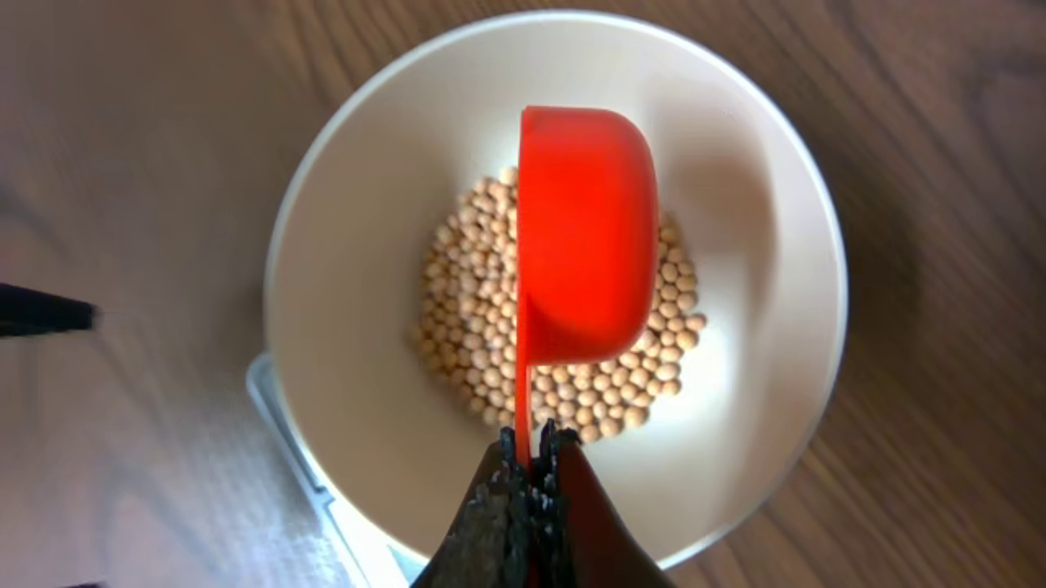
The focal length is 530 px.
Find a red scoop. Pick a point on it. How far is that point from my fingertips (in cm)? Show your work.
Where the fingertips would meet: at (517, 486), depth: about 9.5 cm
Red scoop: at (585, 229), depth: about 10.3 cm
Forward = object depth - fingertip depth = 10.3 - 9.5 = 0.8 cm
Right of the fingertips: about 1.3 cm
Down from the fingertips: about -4.7 cm
Straight-line distance = sqrt(forward^2 + right^2 + down^2) = sqrt(0.8^2 + 1.3^2 + (-4.7)^2) = 4.9 cm
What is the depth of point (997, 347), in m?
0.214
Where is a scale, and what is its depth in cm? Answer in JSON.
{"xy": [368, 549], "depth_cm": 23.7}
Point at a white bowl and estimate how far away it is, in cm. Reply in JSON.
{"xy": [422, 131], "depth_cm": 19.1}
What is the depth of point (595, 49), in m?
0.169
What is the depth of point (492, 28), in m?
0.167
